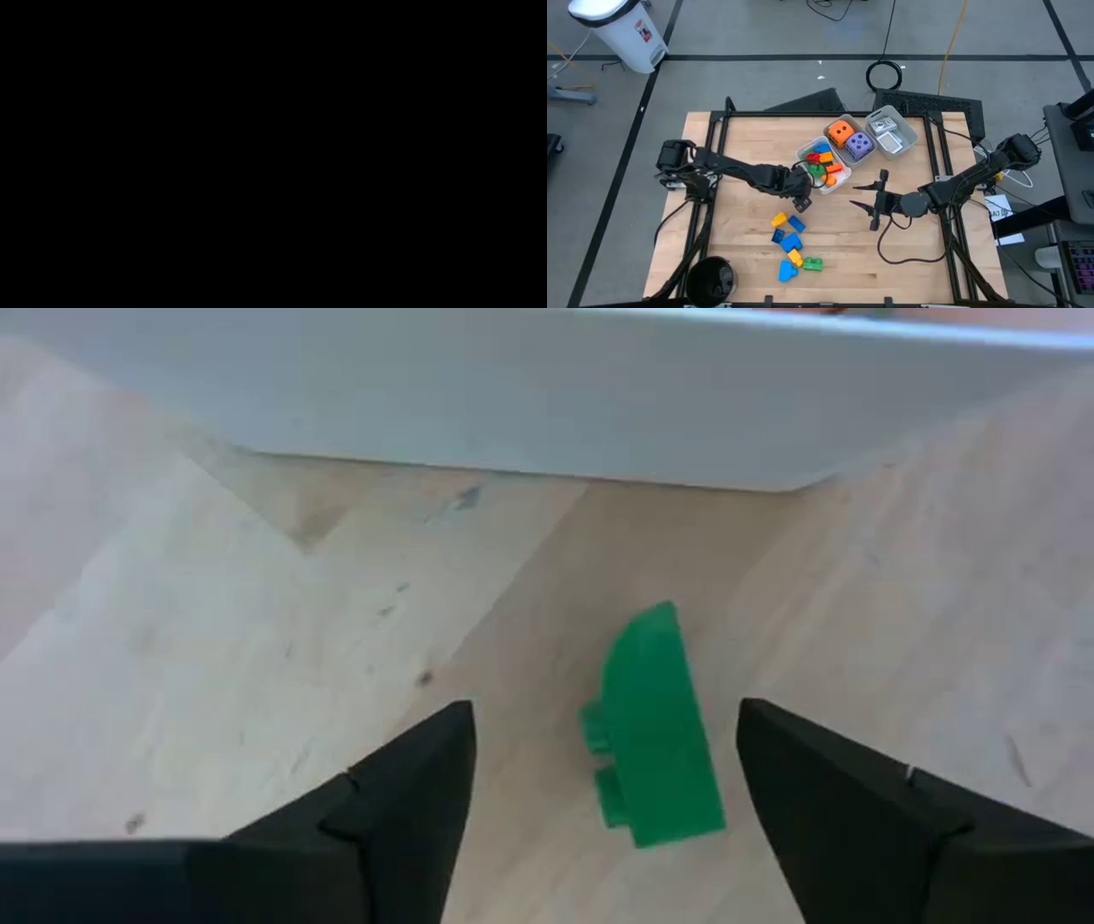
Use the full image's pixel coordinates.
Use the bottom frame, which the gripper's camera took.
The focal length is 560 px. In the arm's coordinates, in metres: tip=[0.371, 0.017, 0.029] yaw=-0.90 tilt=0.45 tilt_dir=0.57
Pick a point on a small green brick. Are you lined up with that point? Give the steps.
Small green brick: pixel (659, 727)
Going straight down, the gripper lands at: (591, 711)
Offset right in the image ~ 0.012 m
Offset up in the image ~ -0.002 m
Image right, in the arm's axes = (cos(yaw), sin(yaw)) = (cos(-0.90), sin(-0.90)) = (0.622, -0.783)
Image up, in the arm's axes = (-sin(yaw), cos(yaw)) = (0.783, 0.622)
Move = offset right * image right + offset up * image up = 0.012 * (0.622, -0.783) + (-0.002) * (0.783, 0.622) = (0.006, -0.011) m
Goal = tip + move = (0.371, 0.017) + (0.006, -0.011) = (0.377, 0.006) m
Distance to move = sqrt(0.006**2 + (-0.011)**2) = 0.013 m
Lined up (within 0.02 m)? 0.013 < 0.02, so yes
